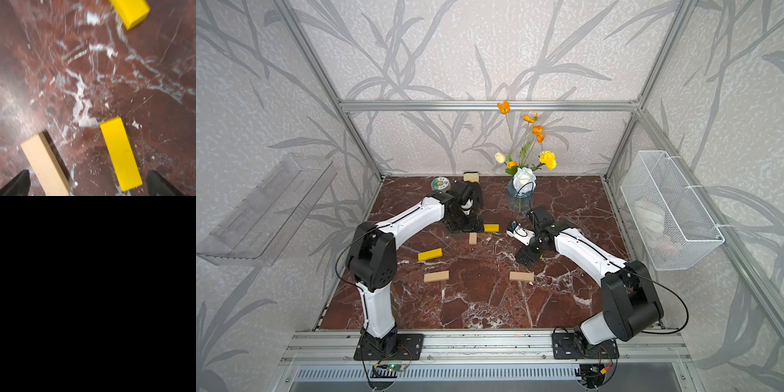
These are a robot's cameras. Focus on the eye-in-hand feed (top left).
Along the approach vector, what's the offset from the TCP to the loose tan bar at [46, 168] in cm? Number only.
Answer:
4.9
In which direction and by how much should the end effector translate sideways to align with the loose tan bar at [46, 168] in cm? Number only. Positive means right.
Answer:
-5.9
